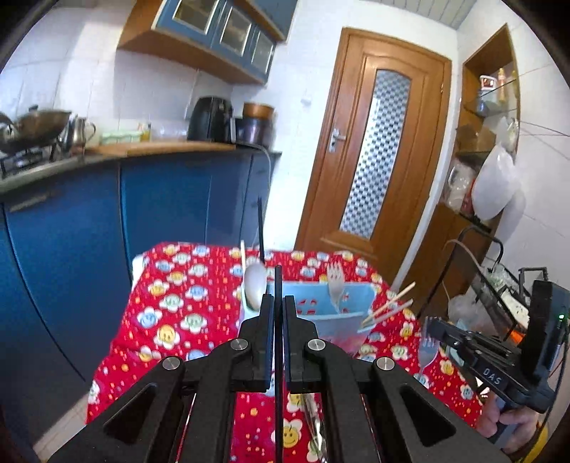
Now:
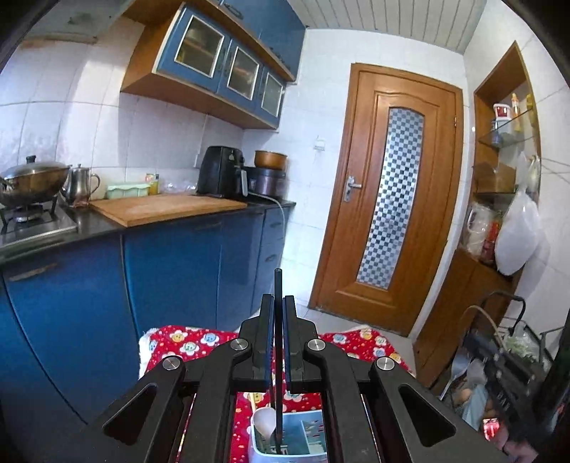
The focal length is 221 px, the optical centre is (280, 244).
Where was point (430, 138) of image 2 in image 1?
[416, 100]
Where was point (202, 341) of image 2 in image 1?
[194, 252]
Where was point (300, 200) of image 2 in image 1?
[286, 150]
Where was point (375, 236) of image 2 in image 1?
[358, 187]
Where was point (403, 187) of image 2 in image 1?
[386, 142]
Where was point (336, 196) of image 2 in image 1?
[321, 146]
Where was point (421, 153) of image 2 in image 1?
[406, 112]
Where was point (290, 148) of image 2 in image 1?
[277, 101]
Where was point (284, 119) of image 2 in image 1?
[273, 75]
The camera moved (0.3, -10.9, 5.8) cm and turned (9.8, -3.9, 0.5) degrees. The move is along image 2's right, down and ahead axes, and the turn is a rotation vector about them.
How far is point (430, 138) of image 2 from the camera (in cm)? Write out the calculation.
Match in image 1: (416, 100)
Lens distortion: too large to triangulate
Estimated depth: about 109.9 cm
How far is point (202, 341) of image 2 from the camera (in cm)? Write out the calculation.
Match in image 1: (194, 252)
Lens distortion: too large to triangulate
Estimated depth: about 43.5 cm
